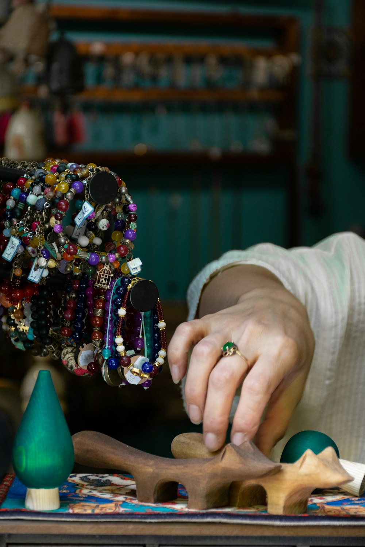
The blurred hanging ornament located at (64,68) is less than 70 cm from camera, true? No
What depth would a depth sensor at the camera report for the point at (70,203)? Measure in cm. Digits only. 79.0
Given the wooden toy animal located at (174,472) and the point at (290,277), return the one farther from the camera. point at (290,277)
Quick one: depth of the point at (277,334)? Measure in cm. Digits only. 78.3
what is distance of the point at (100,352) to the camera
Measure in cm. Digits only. 79.7
